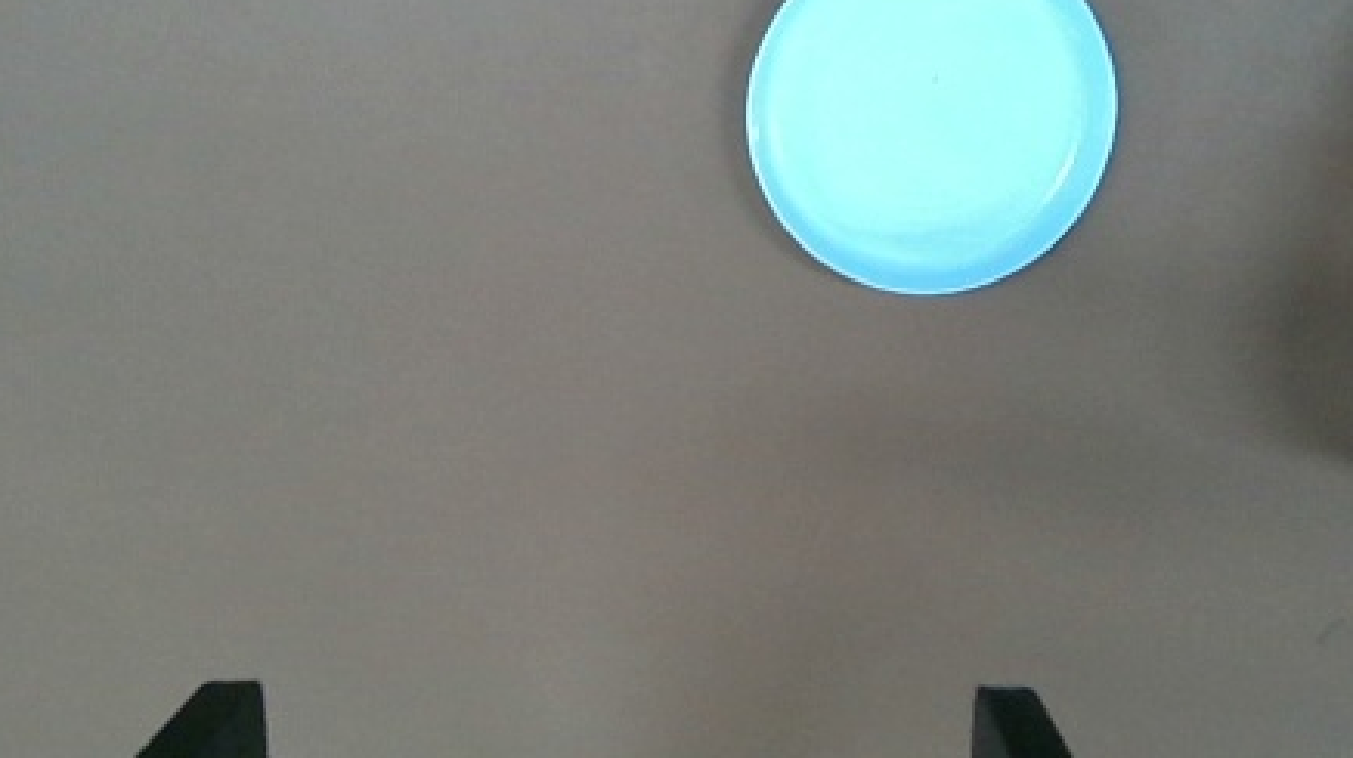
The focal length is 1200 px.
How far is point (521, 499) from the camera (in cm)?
68.2
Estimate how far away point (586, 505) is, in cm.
68.0
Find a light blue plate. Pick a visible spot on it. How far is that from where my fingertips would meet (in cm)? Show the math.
Where the fingertips would meet: at (619, 754), depth ~ 16.4 cm
Light blue plate: at (936, 85), depth ~ 61.8 cm
Ahead = object depth - fingertip depth = 61.8 - 16.4 = 45.4 cm
Right of the fingertips ~ 13.5 cm
Down from the fingertips ~ -17.4 cm
Total distance = sqrt(ahead**2 + right**2 + down**2) = sqrt(45.4**2 + 13.5**2 + (-17.4)**2) = 50.5 cm
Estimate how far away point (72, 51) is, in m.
0.643
